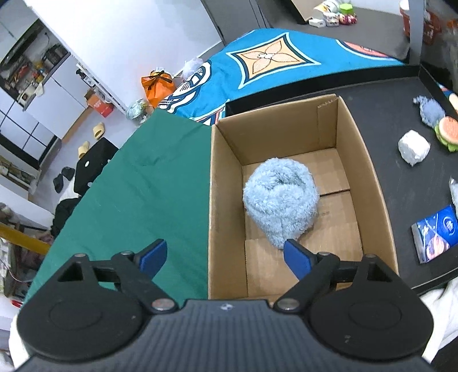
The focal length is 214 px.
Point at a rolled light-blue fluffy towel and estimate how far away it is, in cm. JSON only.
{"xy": [282, 198], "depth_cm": 18.6}
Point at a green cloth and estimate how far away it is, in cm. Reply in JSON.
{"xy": [148, 183], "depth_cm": 37.5}
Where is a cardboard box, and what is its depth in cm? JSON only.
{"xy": [372, 183], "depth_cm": 14.1}
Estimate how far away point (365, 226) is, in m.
0.168
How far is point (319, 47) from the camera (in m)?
0.350
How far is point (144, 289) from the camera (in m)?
0.066
